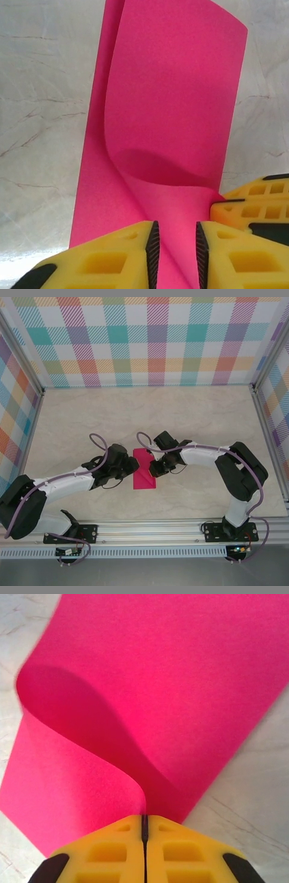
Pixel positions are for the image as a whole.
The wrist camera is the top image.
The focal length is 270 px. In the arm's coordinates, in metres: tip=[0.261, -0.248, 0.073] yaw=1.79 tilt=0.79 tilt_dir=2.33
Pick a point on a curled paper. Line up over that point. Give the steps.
Curled paper: pixel (165, 91)
Going straight down, the gripper lands at: (104, 197)
Error right in the picture ≈ 0.036 m
Error up in the picture ≈ 0.053 m
Picture right, in the arm's axes = (cos(yaw), sin(yaw)) = (cos(1.79), sin(1.79)) = (-0.217, 0.976)
Picture up, in the arm's axes = (-sin(yaw), cos(yaw)) = (-0.976, -0.217)
Move = error right · picture right + error up · picture up = 0.036 · (-0.217, 0.976) + 0.053 · (-0.976, -0.217) = (-0.060, 0.024) m
New position = tip + move = (0.261, -0.248) + (-0.060, 0.024) = (0.201, -0.224) m
Length of the move = √((-0.060)² + 0.024²) = 0.065 m
Already lined up (within 0.02 m)? 0.065 ≥ 0.02, so no
